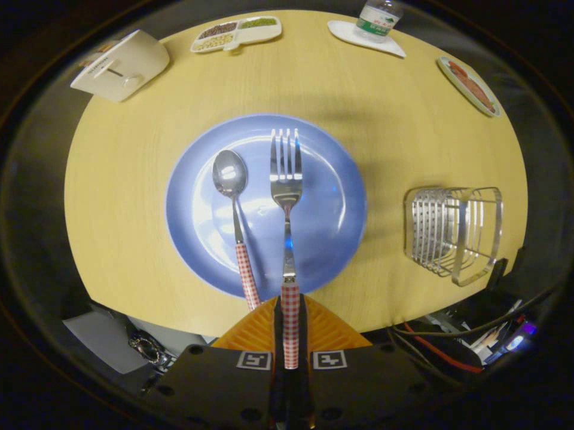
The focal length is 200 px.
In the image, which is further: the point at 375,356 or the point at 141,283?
the point at 141,283

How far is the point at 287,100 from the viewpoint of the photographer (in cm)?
20.0

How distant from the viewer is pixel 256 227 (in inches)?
7.98

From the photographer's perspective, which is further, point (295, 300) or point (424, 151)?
point (424, 151)

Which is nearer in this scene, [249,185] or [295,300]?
[295,300]

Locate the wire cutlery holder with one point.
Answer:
(454,233)

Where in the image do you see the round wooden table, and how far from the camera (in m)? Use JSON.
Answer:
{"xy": [135, 209], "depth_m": 0.209}

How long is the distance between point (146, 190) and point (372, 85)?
1.150 ft

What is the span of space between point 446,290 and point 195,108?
1.601 ft

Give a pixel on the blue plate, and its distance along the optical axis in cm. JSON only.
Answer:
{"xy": [325, 239], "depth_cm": 20.0}

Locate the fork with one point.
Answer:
[286,179]

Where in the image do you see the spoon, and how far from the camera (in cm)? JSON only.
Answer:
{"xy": [231, 179], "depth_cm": 19.6}

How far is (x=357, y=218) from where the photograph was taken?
0.598 ft

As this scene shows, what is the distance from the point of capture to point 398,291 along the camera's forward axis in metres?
0.214

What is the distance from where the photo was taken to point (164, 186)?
0.207 m

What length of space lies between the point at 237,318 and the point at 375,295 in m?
0.181

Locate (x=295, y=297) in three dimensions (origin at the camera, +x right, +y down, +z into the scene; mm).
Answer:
(5, 61, 116)

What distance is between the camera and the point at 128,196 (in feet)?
0.680

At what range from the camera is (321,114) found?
0.202 meters

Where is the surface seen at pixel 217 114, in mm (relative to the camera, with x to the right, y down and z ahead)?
(-87, -143, 201)

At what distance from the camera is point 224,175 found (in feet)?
0.640

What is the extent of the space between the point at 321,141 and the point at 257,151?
0.223 ft
